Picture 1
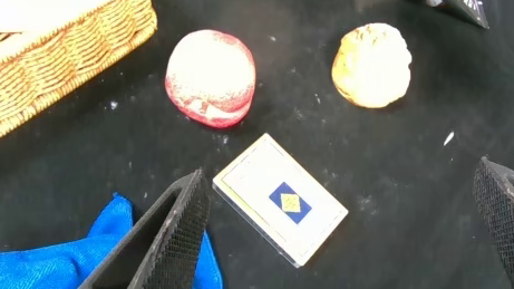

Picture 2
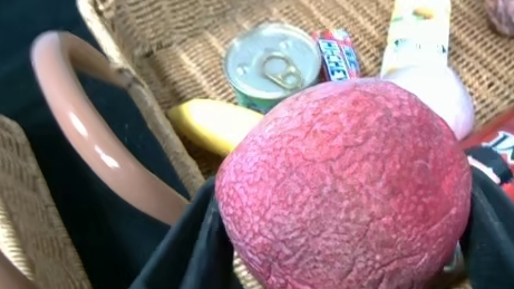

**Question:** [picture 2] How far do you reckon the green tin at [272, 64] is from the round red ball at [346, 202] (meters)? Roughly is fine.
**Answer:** 0.18 m.

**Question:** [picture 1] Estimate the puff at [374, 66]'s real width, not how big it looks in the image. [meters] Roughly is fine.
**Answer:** 0.07 m.

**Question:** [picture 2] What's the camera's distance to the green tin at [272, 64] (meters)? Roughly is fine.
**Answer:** 0.23 m.

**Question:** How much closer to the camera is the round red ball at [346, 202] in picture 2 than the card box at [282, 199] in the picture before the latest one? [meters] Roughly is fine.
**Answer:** 0.21 m.

